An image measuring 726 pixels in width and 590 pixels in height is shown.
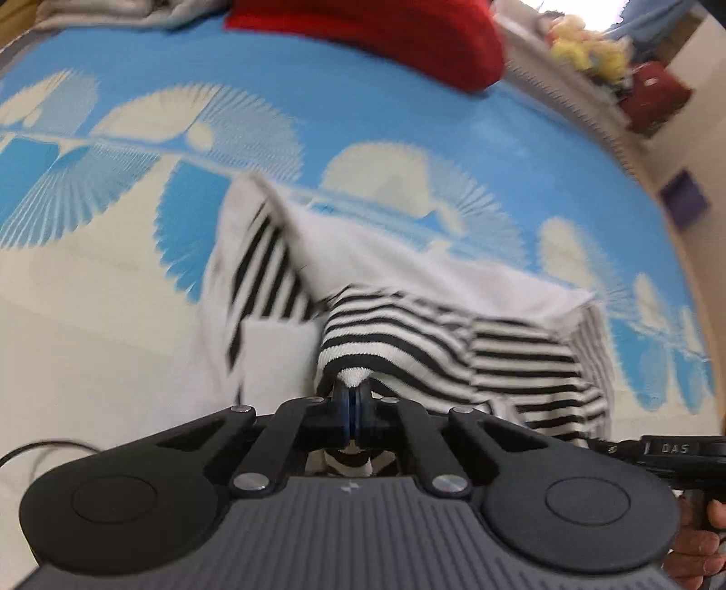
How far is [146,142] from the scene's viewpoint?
0.978 feet

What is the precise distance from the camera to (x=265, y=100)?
15.78 inches

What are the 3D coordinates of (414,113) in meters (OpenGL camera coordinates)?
(0.098, 0.309, -0.491)

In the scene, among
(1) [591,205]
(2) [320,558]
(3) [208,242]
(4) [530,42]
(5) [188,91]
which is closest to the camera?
(2) [320,558]

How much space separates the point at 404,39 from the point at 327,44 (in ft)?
0.490

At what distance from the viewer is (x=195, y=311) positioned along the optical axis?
0.237 m

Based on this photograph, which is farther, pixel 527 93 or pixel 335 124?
pixel 527 93

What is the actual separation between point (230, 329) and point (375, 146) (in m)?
0.315

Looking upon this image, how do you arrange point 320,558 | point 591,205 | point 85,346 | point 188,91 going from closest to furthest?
point 320,558
point 85,346
point 188,91
point 591,205

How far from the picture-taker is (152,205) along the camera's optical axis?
10.34 inches

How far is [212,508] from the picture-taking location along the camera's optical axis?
0.048m

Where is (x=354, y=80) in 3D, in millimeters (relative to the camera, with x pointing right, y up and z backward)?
(-1, 372, -485)

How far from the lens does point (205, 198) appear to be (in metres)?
0.285

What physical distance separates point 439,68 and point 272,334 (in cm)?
61.7

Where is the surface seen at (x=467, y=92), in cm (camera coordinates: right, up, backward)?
(23.9, 44.3, -59.3)

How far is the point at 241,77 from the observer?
0.411 metres

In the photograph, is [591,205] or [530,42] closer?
[591,205]

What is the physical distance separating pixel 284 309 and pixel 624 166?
127.9 cm

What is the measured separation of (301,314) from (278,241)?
6.7 cm

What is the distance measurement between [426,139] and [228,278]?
379mm

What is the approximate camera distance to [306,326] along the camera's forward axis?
0.259 meters

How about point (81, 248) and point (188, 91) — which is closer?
point (81, 248)

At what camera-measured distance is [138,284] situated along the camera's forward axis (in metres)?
0.227
